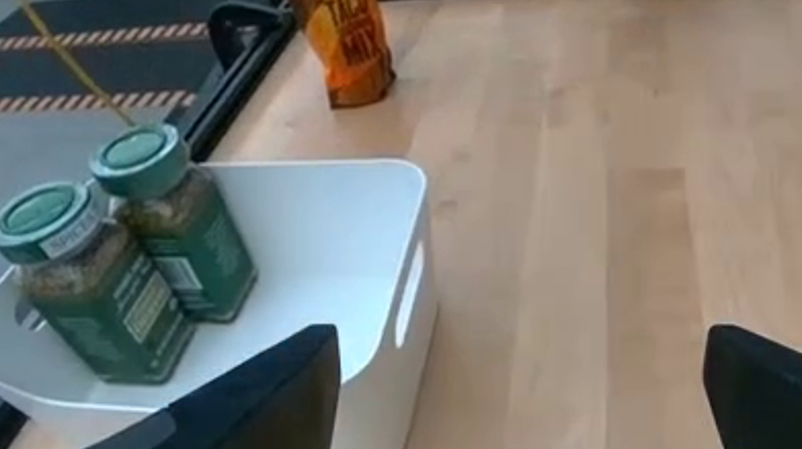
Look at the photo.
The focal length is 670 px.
Guess how far the green lid at (142, 160) is from the lens.
1) 0.312 metres
2) 0.095 metres
3) 0.141 metres
4) 0.210 metres
Answer: 1
What's the minimum gripper opening that fits around the green-lidded jar at (93, 283)?
1) 0.053 metres
2) 0.027 metres
Answer: 1
Check whether the width of the green lid at (142, 160) is under 0.02 metres.
1) Yes
2) No
Answer: 2
How long is the green-lidded jar at (93, 283) please?
1) 0.245 metres
2) 0.112 metres
3) 0.534 metres
4) 0.051 metres
Answer: 2
Work out how far the green-lidded jar at (93, 283) is from the camera's viewpoint.
1) 0.159 metres
2) 0.300 metres
Answer: 2
